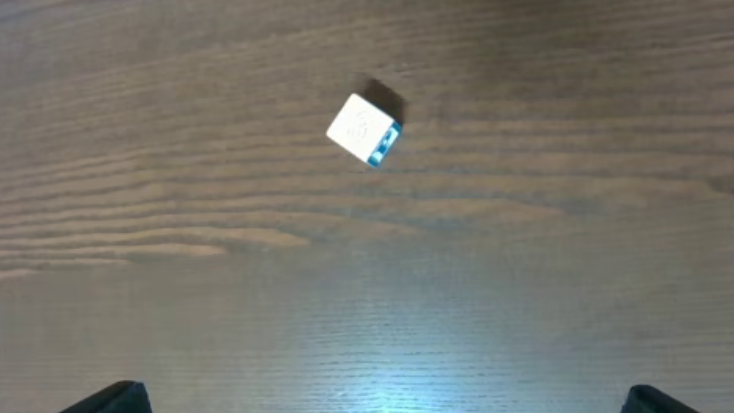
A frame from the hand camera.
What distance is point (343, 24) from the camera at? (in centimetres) Depth: 33.8 cm.
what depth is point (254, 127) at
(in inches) Estimated at 13.8 in.
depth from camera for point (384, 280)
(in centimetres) Point (384, 280) sits about 32.3 cm away.
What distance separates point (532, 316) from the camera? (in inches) Approximately 11.8 in.
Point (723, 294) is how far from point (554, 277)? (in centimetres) approx 9.2 cm
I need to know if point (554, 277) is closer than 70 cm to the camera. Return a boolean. true
